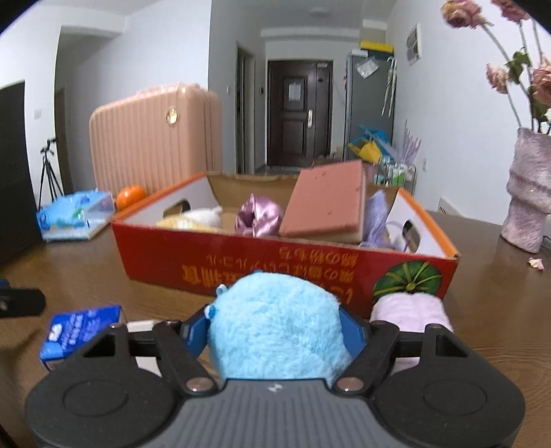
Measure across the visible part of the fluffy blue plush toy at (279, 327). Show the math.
Physical size ≈ 6.1 cm
Endpoints: (210, 324), (341, 331)
Apparent size = √((341 - 210)² + (331 - 324)²) = 131 px
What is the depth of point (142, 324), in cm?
15.1
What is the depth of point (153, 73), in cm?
218.8
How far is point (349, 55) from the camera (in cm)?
213.2
